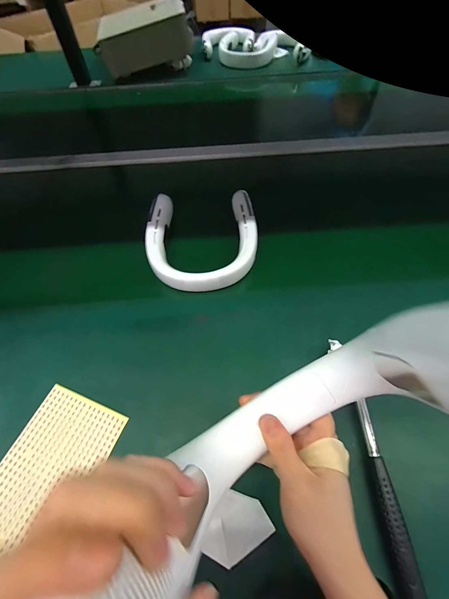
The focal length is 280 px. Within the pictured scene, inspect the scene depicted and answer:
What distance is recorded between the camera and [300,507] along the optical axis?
0.20 meters

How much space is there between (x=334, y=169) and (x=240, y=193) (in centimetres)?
83.1

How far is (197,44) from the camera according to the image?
0.98 m

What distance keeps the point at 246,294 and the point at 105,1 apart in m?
1.79

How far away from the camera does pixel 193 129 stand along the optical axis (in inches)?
41.62

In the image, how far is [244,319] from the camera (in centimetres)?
42.1

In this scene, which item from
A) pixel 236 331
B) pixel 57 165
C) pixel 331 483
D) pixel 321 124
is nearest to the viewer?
pixel 331 483

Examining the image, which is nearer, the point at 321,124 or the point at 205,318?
the point at 205,318

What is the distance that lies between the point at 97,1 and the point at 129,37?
863mm

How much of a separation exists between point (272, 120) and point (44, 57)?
1.06 m

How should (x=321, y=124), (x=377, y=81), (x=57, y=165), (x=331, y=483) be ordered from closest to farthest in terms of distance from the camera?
1. (x=331, y=483)
2. (x=57, y=165)
3. (x=377, y=81)
4. (x=321, y=124)

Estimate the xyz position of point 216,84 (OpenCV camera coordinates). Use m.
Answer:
(-0.027, -0.734, 0.943)

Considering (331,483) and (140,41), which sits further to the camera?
(140,41)

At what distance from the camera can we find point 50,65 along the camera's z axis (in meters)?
1.14

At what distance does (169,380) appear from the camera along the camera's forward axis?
396mm

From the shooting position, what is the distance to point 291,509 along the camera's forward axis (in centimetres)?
20.5

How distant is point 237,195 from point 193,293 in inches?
8.41

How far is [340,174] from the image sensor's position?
114.8 centimetres

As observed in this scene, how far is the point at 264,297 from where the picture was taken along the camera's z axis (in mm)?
444

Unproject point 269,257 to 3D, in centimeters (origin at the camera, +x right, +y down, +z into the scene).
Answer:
(7.9, -7.4, 48.8)

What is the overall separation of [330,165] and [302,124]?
0.56 metres

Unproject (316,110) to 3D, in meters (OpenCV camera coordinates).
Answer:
(0.488, -1.002, 1.459)

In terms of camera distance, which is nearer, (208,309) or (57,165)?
(208,309)
